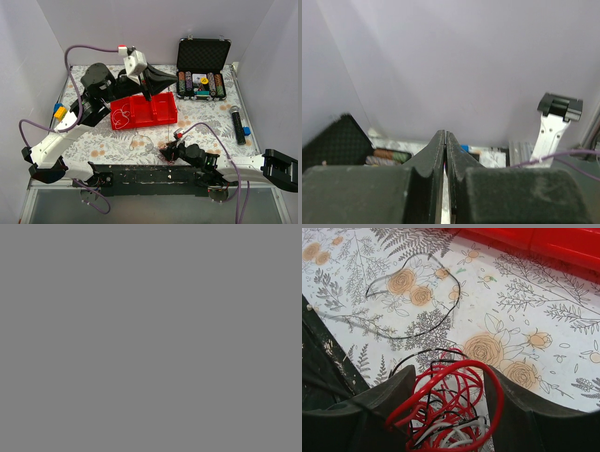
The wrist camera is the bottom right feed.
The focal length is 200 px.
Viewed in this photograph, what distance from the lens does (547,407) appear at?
0.072 m

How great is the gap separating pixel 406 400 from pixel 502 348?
0.369 ft

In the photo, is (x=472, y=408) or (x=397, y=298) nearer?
(x=472, y=408)

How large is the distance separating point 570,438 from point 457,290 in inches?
8.15

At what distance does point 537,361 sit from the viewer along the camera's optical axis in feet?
0.597

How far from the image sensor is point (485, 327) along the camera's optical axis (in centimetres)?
20.9

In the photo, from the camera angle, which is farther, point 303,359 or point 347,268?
point 347,268

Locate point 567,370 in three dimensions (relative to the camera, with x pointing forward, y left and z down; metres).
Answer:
(0.172, -0.101, 0.027)

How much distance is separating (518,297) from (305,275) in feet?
1.118

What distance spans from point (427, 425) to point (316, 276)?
30.5 cm

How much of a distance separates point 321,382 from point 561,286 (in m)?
0.295

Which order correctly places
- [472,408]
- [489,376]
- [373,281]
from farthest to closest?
[373,281] > [472,408] > [489,376]

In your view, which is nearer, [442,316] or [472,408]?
[472,408]

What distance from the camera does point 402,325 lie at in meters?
0.239

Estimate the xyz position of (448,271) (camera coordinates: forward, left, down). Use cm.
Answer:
(25.0, 0.3, -8.4)

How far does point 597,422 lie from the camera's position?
0.125 feet

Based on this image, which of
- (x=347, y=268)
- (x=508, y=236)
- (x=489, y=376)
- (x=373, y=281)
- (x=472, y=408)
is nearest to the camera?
(x=489, y=376)

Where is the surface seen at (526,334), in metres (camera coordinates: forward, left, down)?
(0.194, -0.073, -0.005)

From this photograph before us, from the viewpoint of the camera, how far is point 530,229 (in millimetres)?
189

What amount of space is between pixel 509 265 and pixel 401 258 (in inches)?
5.84

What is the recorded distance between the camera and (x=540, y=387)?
173mm

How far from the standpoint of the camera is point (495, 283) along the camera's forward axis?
0.738 ft

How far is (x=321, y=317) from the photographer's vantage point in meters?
0.284
